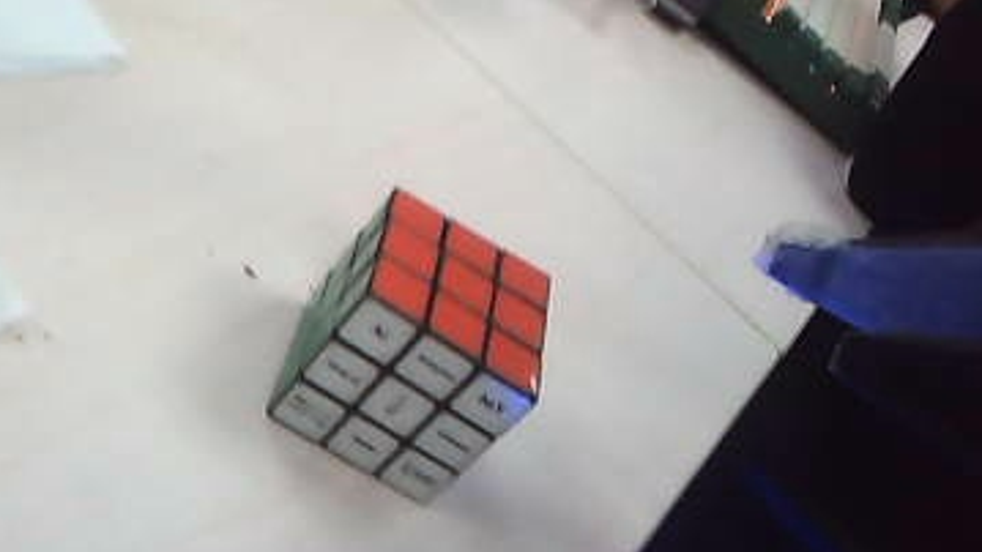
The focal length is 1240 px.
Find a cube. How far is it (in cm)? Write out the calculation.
Position in the image: (408, 373)
Endpoints: (355, 465), (486, 240)
Size in the image = √((486 − 355)² + (465 − 240)²) = 260 px
Real size ≈ 7.7 cm
Depth = focal length × real size ÷ size in the image = 1240 × 7.7 ÷ 260 = 36.7 cm
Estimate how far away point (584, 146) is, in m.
0.585
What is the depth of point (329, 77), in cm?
51.0
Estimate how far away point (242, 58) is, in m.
0.486
